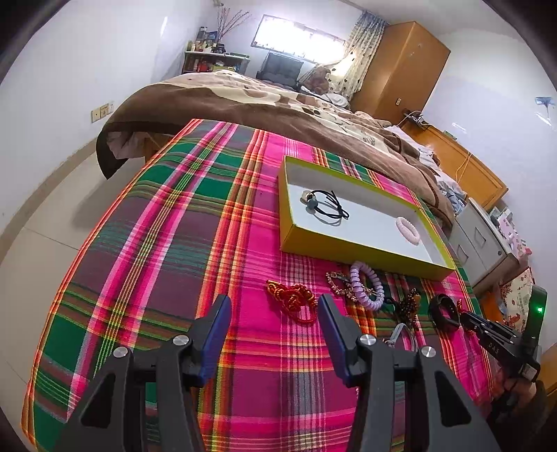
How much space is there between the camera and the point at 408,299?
0.610 feet

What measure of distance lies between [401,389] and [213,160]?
353 mm

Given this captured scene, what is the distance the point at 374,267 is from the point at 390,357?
0.177 metres

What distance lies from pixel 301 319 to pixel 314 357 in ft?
0.111

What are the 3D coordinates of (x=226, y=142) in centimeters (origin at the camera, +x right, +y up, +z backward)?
(-8.6, 17.4, -33.1)

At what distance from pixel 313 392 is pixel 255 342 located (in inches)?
2.27

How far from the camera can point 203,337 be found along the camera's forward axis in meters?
0.078

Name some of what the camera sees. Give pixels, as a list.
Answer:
- purple coil bracelet [366, 285]

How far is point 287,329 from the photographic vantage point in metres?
0.155

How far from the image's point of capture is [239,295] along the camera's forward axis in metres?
0.161

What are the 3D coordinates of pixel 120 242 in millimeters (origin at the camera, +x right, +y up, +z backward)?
(-134, 0, -149)

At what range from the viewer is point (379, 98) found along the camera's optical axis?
1.716 metres

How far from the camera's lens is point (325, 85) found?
2.102 m

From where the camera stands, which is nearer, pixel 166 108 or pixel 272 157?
pixel 272 157

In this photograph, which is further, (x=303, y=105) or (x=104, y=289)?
(x=303, y=105)

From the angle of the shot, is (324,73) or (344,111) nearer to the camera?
(344,111)

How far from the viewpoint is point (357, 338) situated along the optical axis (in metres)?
0.077

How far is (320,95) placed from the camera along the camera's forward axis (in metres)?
2.135
